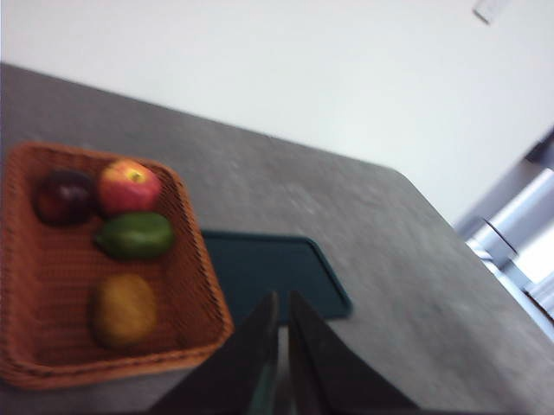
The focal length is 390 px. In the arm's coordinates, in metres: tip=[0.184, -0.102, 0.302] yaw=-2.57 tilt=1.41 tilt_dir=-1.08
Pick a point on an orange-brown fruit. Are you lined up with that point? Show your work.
Orange-brown fruit: pixel (125, 308)
Where the gripper would land if lowered vertically: below the picture
Error right in the picture ≈ -0.051 m
Error up in the picture ≈ 0.171 m
Picture right, in the arm's axes = (cos(yaw), sin(yaw)) = (cos(-2.57), sin(-2.57)) = (-0.841, -0.541)
Picture up, in the arm's axes = (-sin(yaw), cos(yaw)) = (0.541, -0.841)
Move = error right × picture right + error up × picture up = -0.051 × (-0.841, -0.541) + 0.171 × (0.541, -0.841) = (0.135, -0.116) m
Goal = tip + move = (0.184, -0.102) + (0.135, -0.116) = (0.319, -0.218) m
Length of the move = √(0.135² + (-0.116)²) = 0.178 m
Lined up (within 0.02 m)? 0.178 ≥ 0.02, so no
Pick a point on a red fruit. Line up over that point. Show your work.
Red fruit: pixel (129, 183)
Where the gripper would land if lowered vertically: below the picture
Error right in the picture ≈ -0.106 m
Error up in the picture ≈ 0.314 m
Picture right, in the arm's axes = (cos(yaw), sin(yaw)) = (cos(-2.57), sin(-2.57)) = (-0.841, -0.541)
Picture up, in the arm's axes = (-sin(yaw), cos(yaw)) = (0.541, -0.841)
Move = error right × picture right + error up × picture up = -0.106 × (-0.841, -0.541) + 0.314 × (0.541, -0.841) = (0.259, -0.207) m
Goal = tip + move = (0.184, -0.102) + (0.259, -0.207) = (0.443, -0.309) m
Length of the move = √(0.259² + (-0.207)²) = 0.332 m
Lined up to begin with (within 0.02 m)? 0.332 ≥ 0.02, so no
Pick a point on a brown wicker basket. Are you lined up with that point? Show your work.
Brown wicker basket: pixel (51, 259)
Where the gripper would land if lowered vertically: below the picture
Error right in the picture ≈ -0.141 m
Error up in the picture ≈ 0.233 m
Picture right, in the arm's axes = (cos(yaw), sin(yaw)) = (cos(-2.57), sin(-2.57)) = (-0.841, -0.541)
Picture up, in the arm's axes = (-sin(yaw), cos(yaw)) = (0.541, -0.841)
Move = error right × picture right + error up × picture up = -0.141 × (-0.841, -0.541) + 0.233 × (0.541, -0.841) = (0.245, -0.120) m
Goal = tip + move = (0.184, -0.102) + (0.245, -0.120) = (0.429, -0.222) m
Length of the move = √(0.245² + (-0.120)²) = 0.273 m
Lined up (within 0.02 m)? 0.273 ≥ 0.02, so no
